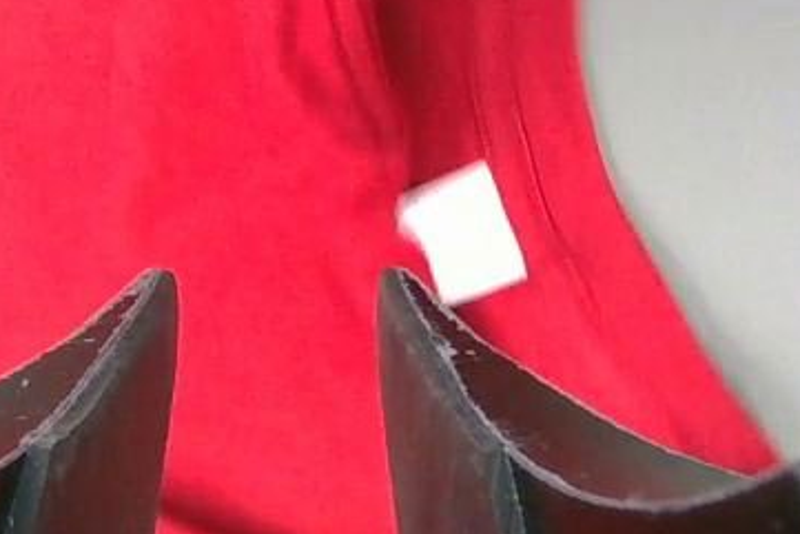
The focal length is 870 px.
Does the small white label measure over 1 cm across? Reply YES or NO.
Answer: YES
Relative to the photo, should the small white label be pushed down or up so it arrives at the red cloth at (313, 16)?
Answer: Up
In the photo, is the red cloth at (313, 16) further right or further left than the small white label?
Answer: Left
